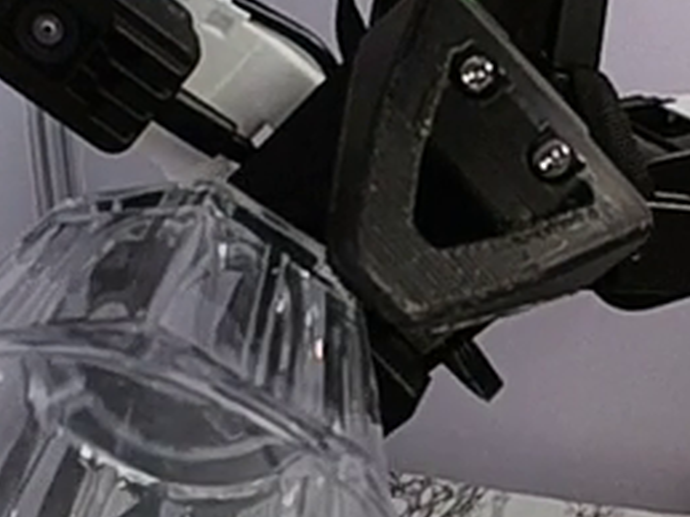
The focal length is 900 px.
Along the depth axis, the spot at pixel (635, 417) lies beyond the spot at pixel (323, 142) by 59 centimeters.
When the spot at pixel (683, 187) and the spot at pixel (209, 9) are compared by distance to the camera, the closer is the spot at pixel (209, 9).
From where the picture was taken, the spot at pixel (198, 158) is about 25 centimeters away.
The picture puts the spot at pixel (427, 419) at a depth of 85 centimeters.
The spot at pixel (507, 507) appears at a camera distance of 78 centimeters.
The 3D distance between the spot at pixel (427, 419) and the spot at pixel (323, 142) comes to 69 centimeters.
